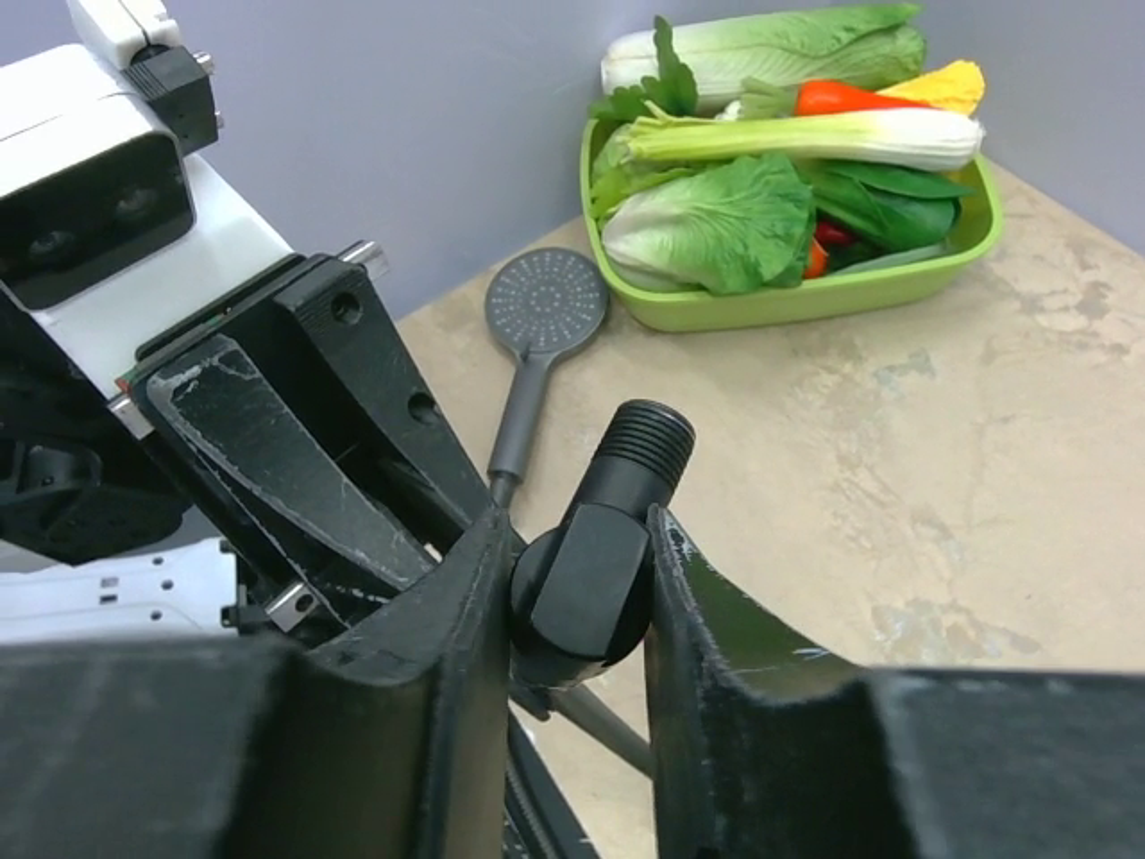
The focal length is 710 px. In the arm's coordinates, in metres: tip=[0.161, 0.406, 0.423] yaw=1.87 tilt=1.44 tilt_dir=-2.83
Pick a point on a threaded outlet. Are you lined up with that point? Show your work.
Threaded outlet: at (650, 433)
Going straight down, the gripper lands at: (579, 525)
Offset right in the image ≈ 0.016 m
Offset up in the image ≈ 0.015 m
Image right, in the arm's axes = (cos(yaw), sin(yaw)) = (cos(1.87), sin(1.87)) = (-0.295, 0.956)
Image up, in the arm's axes = (-sin(yaw), cos(yaw)) = (-0.956, -0.295)
Move = offset right × image right + offset up × image up = 0.016 × (-0.295, 0.956) + 0.015 × (-0.956, -0.295) = (-0.019, 0.011) m
New position = tip + move = (0.161, 0.406) + (-0.019, 0.011) = (0.142, 0.417) m
Distance to move = √((-0.019)² + 0.011²) = 0.022 m
Lined up (within 0.02 m)? 0.022 ≥ 0.02, so no
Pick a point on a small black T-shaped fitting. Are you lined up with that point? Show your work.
Small black T-shaped fitting: at (582, 577)
Going straight down, the gripper lands at: (579, 525)
Offset right in the image ≈ 0.003 m
Offset up in the image ≈ -0.019 m
Image right, in the arm's axes = (cos(yaw), sin(yaw)) = (cos(1.87), sin(1.87)) = (-0.295, 0.956)
Image up, in the arm's axes = (-sin(yaw), cos(yaw)) = (-0.956, -0.295)
Move = offset right × image right + offset up × image up = 0.003 × (-0.295, 0.956) + (-0.019) × (-0.956, -0.295) = (0.017, 0.008) m
New position = tip + move = (0.161, 0.406) + (0.017, 0.008) = (0.178, 0.414) m
Distance to move = √(0.017² + 0.008²) = 0.019 m
Lined up (within 0.02 m)? 0.019 < 0.02, so yes
